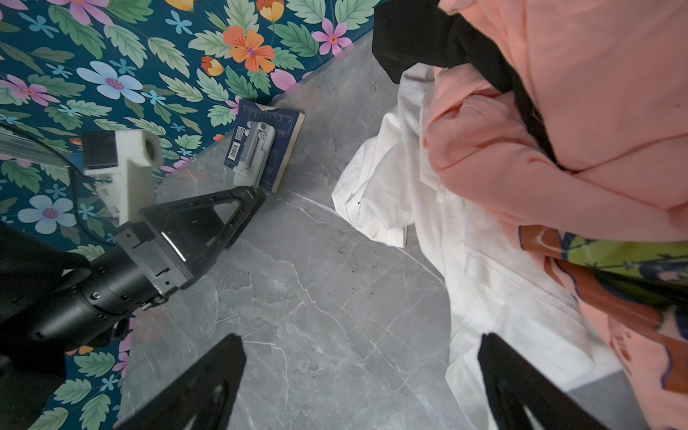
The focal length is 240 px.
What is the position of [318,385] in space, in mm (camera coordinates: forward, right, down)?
(278, -49, 193)

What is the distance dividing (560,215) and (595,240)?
0.76 inches

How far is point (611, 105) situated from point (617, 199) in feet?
0.139

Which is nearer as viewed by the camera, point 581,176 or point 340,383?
point 581,176

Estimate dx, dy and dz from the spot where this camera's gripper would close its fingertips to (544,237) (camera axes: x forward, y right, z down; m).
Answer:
(0.045, 0.107, -0.034)

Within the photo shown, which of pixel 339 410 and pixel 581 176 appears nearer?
pixel 581 176

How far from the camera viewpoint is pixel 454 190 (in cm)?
16.1

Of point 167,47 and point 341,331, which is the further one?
point 167,47

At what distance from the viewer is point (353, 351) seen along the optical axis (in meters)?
0.263

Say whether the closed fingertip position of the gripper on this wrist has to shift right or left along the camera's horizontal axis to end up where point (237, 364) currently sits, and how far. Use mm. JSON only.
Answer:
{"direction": "left", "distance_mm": 46}

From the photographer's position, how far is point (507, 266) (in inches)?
6.73

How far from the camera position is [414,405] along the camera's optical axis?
0.220 meters

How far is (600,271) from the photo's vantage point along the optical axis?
5.15 inches

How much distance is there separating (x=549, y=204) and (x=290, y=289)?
0.304m

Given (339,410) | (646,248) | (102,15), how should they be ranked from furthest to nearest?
1. (102,15)
2. (339,410)
3. (646,248)

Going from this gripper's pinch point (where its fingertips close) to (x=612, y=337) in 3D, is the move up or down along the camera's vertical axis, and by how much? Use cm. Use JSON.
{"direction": "down", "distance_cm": 1.9}

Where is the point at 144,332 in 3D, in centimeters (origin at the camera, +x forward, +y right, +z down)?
(56.1, -50.3, 27.3)

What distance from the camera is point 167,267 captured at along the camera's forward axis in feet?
0.605

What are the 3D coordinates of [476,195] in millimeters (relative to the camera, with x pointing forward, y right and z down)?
(153, 74, -7)

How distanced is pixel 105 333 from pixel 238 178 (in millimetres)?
255

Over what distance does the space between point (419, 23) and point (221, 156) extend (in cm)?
49.1

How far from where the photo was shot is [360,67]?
34.9 cm

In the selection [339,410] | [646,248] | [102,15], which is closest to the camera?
[646,248]

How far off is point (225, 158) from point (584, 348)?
0.592 meters

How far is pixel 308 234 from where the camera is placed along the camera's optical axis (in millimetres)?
336

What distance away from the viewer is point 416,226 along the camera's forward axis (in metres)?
0.216

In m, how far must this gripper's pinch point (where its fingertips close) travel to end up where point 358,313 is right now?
0.185
